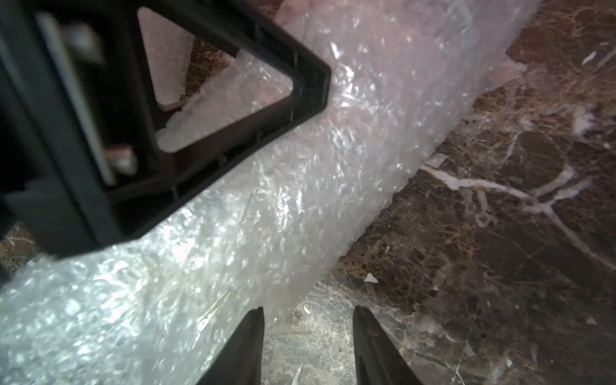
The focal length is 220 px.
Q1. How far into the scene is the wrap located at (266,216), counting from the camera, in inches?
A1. 3.2 inches

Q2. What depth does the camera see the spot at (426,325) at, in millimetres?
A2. 133 millimetres

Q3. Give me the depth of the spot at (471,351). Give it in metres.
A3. 0.125 metres

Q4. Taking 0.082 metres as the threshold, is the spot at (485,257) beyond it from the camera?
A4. yes

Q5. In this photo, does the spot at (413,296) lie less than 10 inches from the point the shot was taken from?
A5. yes

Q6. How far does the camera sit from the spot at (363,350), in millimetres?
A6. 77 millimetres

